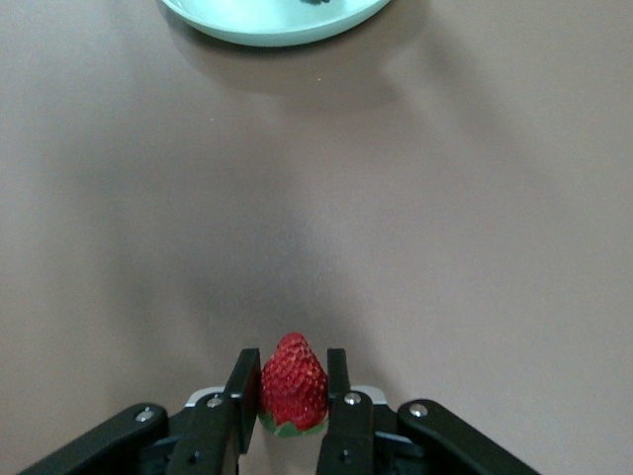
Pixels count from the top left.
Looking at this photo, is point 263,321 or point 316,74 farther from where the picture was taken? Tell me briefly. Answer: Point 316,74 is the more distant one.
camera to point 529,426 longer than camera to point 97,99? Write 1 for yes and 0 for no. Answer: 0
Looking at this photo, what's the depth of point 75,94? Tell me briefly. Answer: That's 10.3 inches.
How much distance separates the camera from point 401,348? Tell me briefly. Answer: Approximately 7.1 inches.
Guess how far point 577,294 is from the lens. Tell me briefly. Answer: It's about 7.2 inches away.
